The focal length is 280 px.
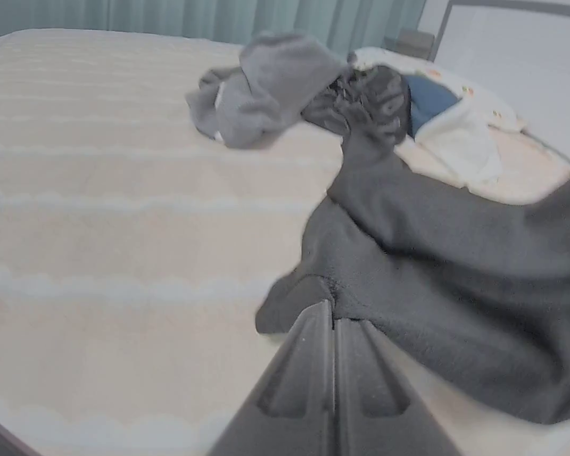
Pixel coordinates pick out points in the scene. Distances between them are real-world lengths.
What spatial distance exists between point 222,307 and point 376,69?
41.3 cm

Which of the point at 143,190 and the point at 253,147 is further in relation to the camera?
the point at 253,147

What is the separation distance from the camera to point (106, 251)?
169 millimetres

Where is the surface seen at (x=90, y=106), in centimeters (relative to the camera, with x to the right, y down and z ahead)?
(-26.5, -14.5, 30.9)

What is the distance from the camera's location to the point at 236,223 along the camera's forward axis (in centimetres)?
21.0

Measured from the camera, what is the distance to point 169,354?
0.134 meters

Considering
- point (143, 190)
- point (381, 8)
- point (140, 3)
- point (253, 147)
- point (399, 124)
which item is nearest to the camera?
point (143, 190)

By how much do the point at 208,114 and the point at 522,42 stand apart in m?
1.001

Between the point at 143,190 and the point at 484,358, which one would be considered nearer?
the point at 484,358

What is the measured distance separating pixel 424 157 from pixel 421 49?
1137 mm

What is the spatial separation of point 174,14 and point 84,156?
4.420 feet

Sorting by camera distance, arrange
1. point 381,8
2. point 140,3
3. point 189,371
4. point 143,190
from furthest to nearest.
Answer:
1. point 381,8
2. point 140,3
3. point 143,190
4. point 189,371

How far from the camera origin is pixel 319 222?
0.210 metres

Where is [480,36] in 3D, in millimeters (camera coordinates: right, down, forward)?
(747, -722, 721)

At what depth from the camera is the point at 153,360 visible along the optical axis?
0.130 meters

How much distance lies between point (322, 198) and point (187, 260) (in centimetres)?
12.7

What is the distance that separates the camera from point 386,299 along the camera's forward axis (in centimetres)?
15.8

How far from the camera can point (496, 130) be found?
60.6 cm

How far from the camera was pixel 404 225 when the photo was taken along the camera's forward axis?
186mm

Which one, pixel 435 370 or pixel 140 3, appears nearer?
pixel 435 370

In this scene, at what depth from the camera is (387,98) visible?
1.192 ft

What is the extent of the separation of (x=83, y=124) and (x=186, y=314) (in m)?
0.269

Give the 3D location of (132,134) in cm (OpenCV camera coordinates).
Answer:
(-17.0, -9.4, 27.6)
